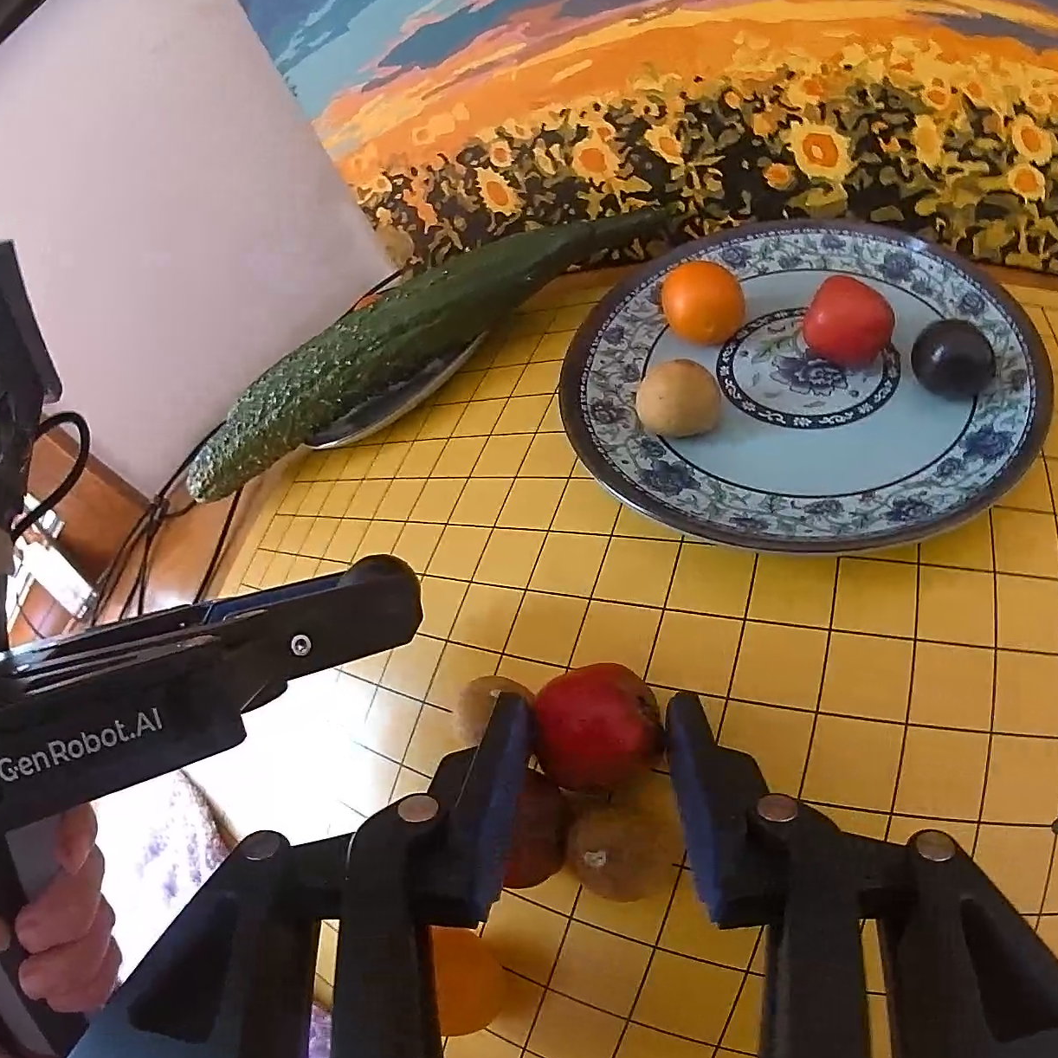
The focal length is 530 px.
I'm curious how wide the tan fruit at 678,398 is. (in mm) Approximately 27 mm
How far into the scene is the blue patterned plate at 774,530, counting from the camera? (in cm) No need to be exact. Approximately 14 cm
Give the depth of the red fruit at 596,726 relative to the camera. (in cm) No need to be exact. Approximately 11 cm
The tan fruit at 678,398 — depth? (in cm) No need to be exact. Approximately 16 cm
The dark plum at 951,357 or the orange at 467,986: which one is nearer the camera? The orange
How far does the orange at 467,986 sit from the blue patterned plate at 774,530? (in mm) Approximately 140 mm
